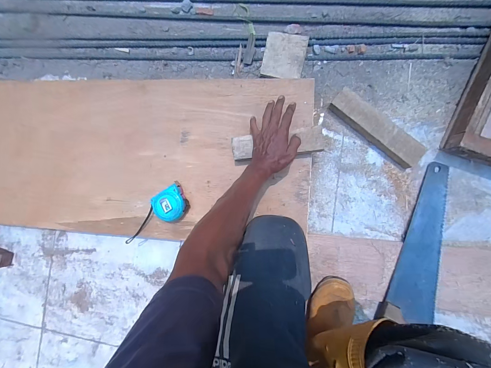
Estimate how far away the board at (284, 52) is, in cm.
61.5
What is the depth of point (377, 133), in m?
0.564
